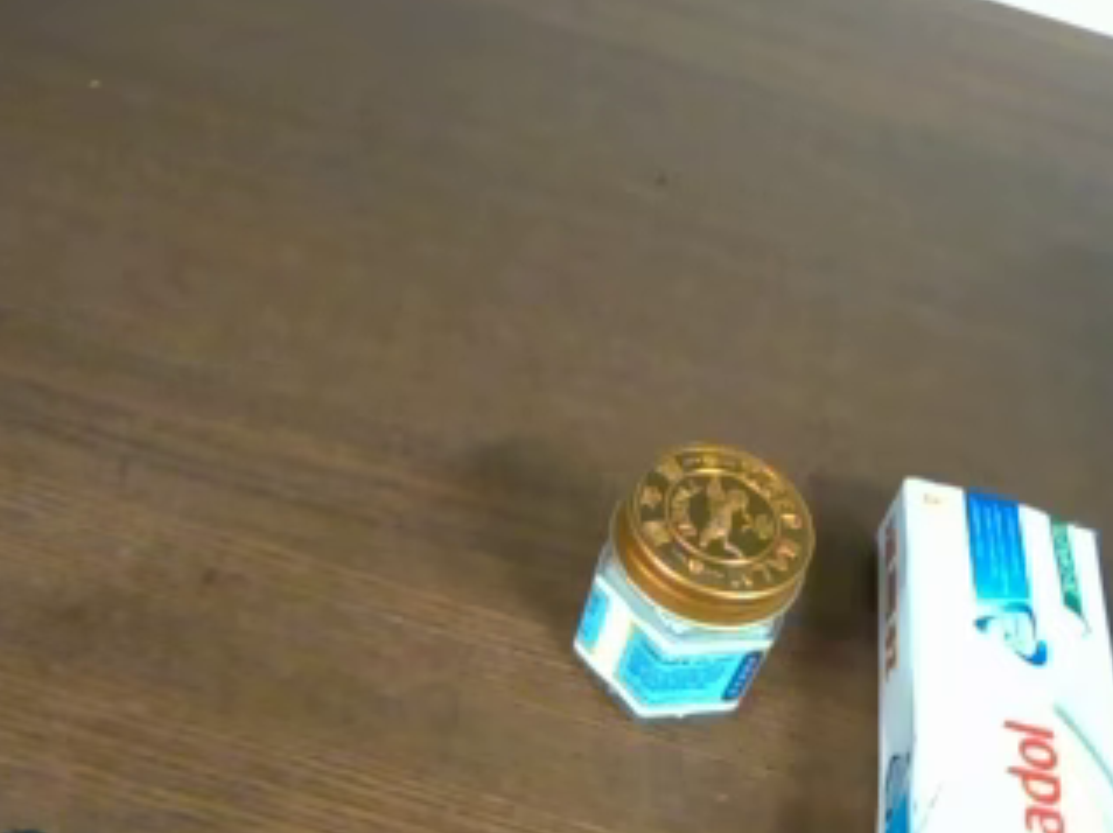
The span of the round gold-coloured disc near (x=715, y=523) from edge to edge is 4cm.
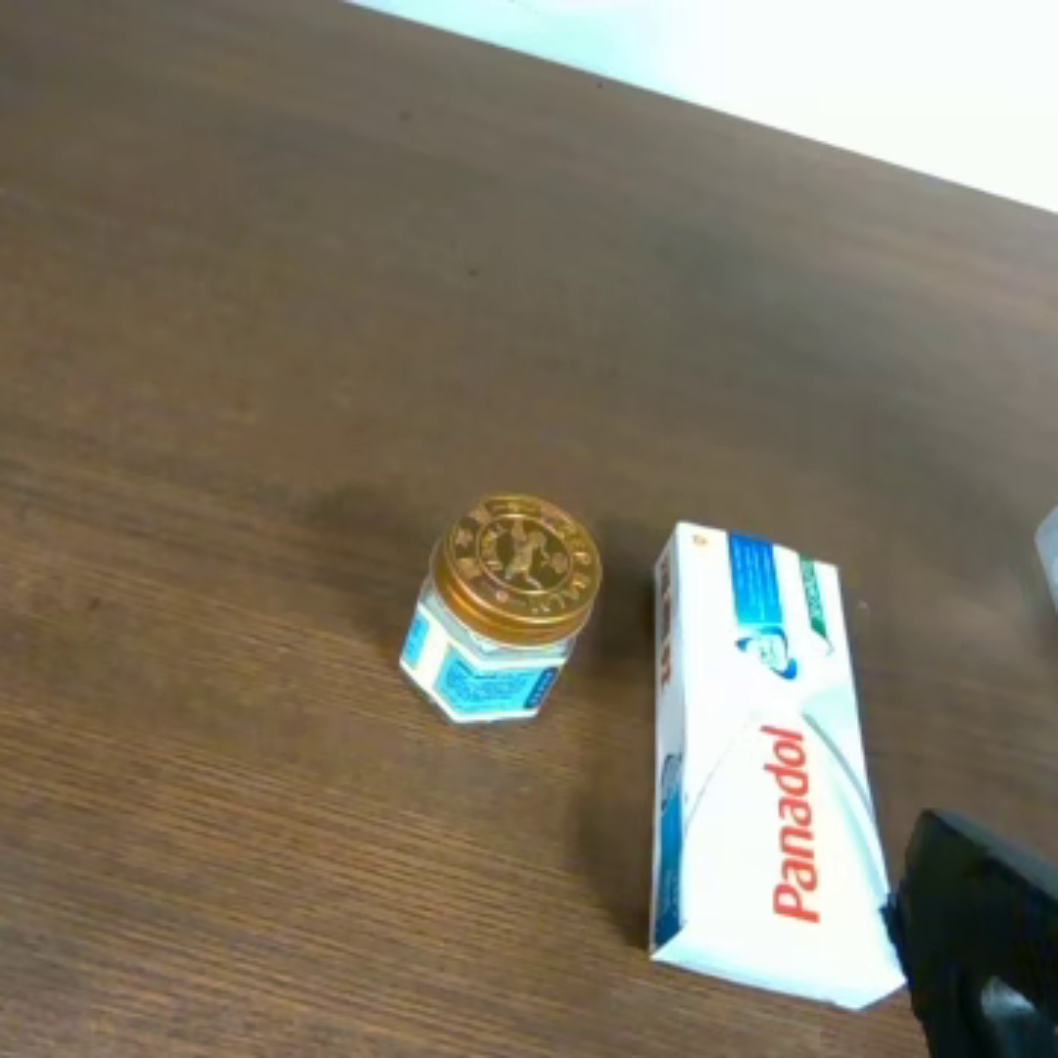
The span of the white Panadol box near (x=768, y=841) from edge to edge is 5cm.
